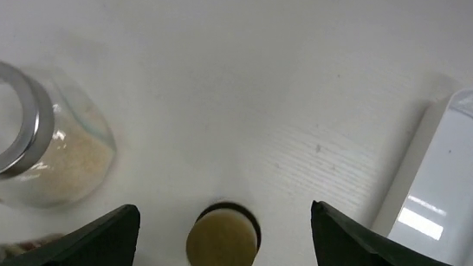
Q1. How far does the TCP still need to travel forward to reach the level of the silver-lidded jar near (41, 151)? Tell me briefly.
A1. 0.05m more.

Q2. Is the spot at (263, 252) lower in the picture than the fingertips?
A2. Yes.

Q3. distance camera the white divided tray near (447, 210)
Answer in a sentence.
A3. The depth is 0.28m.

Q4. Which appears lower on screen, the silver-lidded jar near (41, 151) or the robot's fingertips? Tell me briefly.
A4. The robot's fingertips are lower in the photo.

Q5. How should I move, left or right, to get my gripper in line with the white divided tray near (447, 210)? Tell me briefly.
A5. Right for the white divided tray near (447, 210).

